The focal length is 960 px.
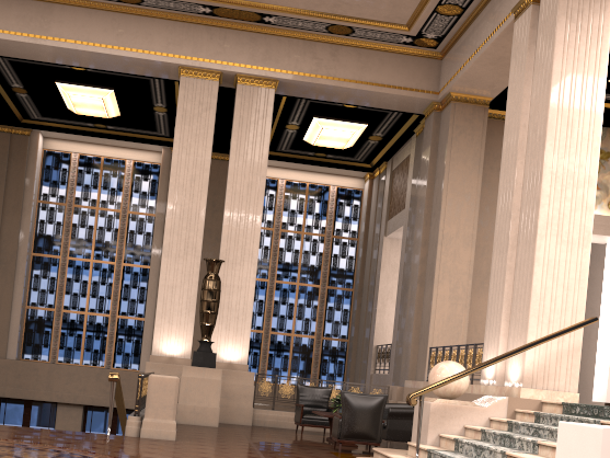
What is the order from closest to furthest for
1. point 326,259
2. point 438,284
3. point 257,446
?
point 257,446 → point 438,284 → point 326,259

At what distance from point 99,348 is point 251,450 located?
1361 cm

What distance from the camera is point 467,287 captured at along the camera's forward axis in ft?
57.2

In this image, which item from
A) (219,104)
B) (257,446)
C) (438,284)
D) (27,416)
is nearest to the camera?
(257,446)

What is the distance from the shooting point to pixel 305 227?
2545 cm

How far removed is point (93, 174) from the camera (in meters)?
25.0

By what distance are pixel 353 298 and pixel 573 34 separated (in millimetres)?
13972

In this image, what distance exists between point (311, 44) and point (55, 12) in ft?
15.0

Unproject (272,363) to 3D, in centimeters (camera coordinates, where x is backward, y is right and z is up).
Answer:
(-2484, -86, -347)

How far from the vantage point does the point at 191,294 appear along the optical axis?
17.5 m

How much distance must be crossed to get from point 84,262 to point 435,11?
12.0m

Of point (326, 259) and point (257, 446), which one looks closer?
point (257, 446)

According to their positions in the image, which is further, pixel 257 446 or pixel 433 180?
pixel 433 180

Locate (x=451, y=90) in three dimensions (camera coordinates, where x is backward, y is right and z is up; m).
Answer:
(-17.76, 2.64, 2.46)

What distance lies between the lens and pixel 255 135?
18087 mm

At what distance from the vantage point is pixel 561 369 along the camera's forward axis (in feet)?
37.8

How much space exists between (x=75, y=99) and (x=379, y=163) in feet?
24.6

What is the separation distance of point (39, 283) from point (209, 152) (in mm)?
8624

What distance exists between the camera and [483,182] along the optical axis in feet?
60.6

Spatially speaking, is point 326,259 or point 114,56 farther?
point 326,259

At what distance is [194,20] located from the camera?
712 inches

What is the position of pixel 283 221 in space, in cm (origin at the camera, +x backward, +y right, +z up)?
(-2540, -57, 17)

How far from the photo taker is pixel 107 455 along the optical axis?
9.36m
